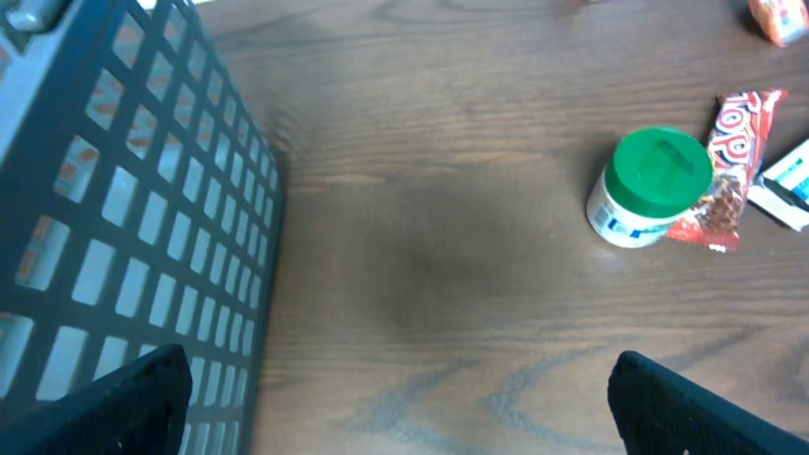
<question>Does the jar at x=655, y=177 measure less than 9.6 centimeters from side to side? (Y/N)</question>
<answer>Y</answer>
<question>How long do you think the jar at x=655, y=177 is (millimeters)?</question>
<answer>Probably 98 millimeters.</answer>
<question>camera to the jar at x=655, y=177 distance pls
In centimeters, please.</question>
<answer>Looks like 28.8 centimeters.</answer>
